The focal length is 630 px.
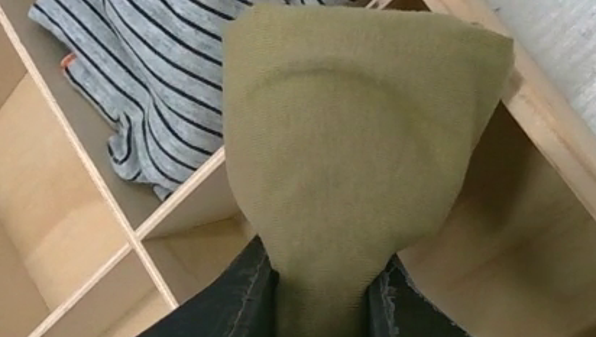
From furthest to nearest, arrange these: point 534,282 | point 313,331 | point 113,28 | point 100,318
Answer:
1. point 100,318
2. point 113,28
3. point 534,282
4. point 313,331

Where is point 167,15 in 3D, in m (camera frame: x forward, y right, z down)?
(0.180, -0.036, -0.043)

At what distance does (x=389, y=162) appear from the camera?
111 mm

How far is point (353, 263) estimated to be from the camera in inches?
4.45

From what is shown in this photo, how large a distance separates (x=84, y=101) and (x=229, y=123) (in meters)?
0.10

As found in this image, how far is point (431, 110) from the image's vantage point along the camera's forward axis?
113mm

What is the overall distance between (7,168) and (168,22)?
14.2 cm

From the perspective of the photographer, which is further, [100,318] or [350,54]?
[100,318]

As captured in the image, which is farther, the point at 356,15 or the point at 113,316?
the point at 113,316

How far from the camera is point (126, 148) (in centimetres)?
19.5

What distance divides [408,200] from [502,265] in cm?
8.0

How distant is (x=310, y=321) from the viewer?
4.26 inches

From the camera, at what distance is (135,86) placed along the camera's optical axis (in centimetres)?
19.5

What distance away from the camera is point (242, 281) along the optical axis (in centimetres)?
10.7

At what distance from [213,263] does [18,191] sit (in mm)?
127

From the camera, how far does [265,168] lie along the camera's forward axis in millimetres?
114

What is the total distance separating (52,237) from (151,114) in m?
0.11

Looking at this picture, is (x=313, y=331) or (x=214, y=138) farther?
(x=214, y=138)

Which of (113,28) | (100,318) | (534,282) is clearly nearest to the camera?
(534,282)

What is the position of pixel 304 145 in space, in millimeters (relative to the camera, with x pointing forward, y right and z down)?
(111, 1, -4)

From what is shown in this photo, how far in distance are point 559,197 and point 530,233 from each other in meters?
0.01

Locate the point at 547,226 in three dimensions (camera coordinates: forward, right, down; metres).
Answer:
(0.171, 0.070, 0.016)

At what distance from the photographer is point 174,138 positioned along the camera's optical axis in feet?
0.61
